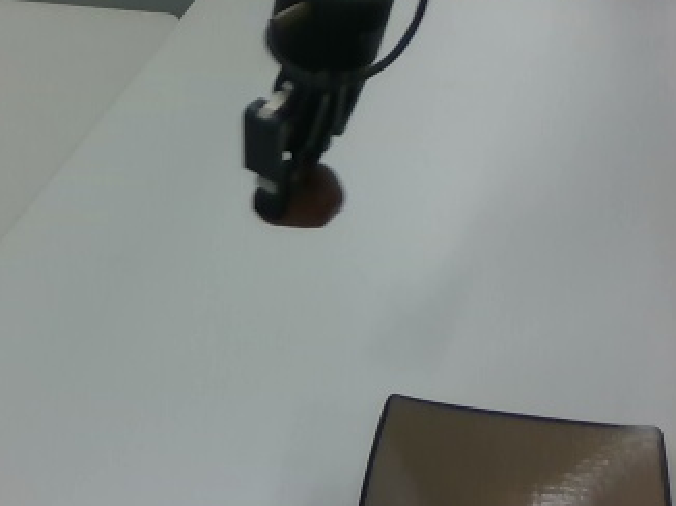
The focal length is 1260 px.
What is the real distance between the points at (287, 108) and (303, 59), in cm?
4.4
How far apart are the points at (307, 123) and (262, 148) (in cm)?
3.9
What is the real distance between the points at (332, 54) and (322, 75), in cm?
3.5
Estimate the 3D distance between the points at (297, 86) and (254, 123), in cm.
3.7
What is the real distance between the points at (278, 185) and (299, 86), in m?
0.086
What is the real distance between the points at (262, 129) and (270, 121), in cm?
1.0
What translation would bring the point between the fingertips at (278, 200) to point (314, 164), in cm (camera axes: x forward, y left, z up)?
-0.8, -2.5, 2.5
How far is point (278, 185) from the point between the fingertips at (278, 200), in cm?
3.9
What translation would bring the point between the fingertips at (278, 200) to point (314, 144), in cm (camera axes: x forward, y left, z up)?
-1.5, -2.4, 3.9
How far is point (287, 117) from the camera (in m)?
0.846
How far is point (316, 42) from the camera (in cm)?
79.9
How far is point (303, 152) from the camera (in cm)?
91.2
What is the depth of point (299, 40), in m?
0.803
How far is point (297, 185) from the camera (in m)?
0.929
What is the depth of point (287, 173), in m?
0.868
